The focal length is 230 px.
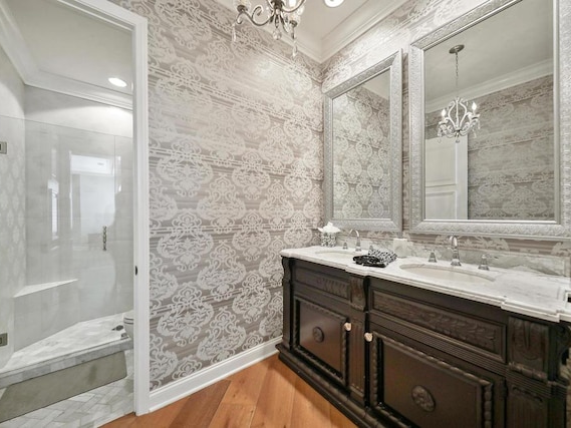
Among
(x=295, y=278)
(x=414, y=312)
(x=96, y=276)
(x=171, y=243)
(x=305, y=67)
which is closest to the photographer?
(x=414, y=312)

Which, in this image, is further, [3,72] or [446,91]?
[3,72]

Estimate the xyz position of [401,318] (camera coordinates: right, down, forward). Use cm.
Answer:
(58, 53, 118)

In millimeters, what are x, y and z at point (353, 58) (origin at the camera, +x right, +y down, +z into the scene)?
(595, -1365, 2054)

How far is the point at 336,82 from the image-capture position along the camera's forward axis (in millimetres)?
2189

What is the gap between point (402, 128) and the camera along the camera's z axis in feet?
5.62

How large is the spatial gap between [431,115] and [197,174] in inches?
64.0

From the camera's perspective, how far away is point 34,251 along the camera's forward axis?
7.42ft

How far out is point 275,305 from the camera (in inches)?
78.9

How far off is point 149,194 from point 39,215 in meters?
1.86

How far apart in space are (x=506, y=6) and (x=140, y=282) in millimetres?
2577

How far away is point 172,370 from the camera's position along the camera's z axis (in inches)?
58.8

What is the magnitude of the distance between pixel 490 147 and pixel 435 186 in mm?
340

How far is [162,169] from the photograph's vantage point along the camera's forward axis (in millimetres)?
1454

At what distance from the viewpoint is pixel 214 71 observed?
1667 millimetres

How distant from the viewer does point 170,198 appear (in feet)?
4.87

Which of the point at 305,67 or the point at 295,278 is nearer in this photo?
the point at 295,278

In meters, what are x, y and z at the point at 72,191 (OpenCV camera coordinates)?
(-2.31, -0.24, 2.48)

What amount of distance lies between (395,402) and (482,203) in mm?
1193

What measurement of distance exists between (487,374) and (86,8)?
8.59 ft

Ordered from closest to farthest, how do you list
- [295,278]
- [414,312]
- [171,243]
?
[414,312], [171,243], [295,278]

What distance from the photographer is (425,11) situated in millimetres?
1599

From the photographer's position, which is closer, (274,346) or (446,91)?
(446,91)
